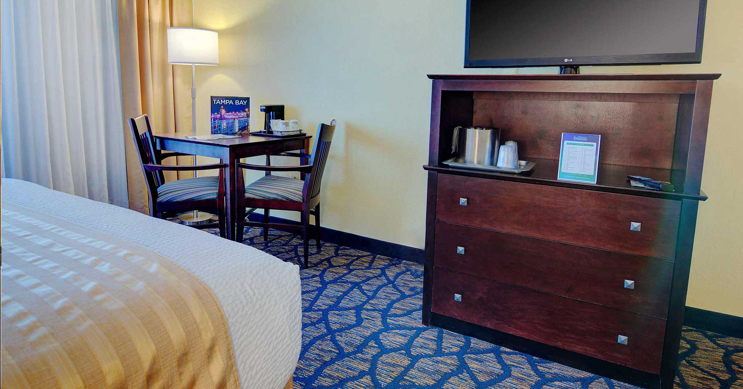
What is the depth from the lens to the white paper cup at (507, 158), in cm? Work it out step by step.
Edges: (507, 144), (507, 168)
True size across the line of sight ≈ 10.9 cm
Apparent size = 168 - 144 = 24 px
Focal length ≈ 490 px
Depth = focal length · true size / apparent size = 490 · 10.9 / 24 = 222.5 cm
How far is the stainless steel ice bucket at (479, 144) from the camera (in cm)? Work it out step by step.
Edges: (451, 146), (500, 146)
True size across the line of sight ≈ 23.0 cm
Apparent size = 500 - 451 = 49 px
Depth = focal length · true size / apparent size = 490 · 23.0 / 49 = 230.0 cm
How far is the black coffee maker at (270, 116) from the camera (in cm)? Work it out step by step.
Edges: (270, 104), (270, 130)
True size across the line of sight ≈ 19.8 cm
Apparent size = 130 - 104 = 26 px
Depth = focal length · true size / apparent size = 490 · 19.8 / 26 = 373.2 cm
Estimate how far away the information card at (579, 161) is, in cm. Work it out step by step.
Edges: (582, 133), (577, 182)
True size across the line of sight ≈ 20.6 cm
Apparent size = √((582 - 577)² + (182 - 133)²) = 49 px
Depth = focal length · true size / apparent size = 490 · 20.6 / 49 = 206.0 cm
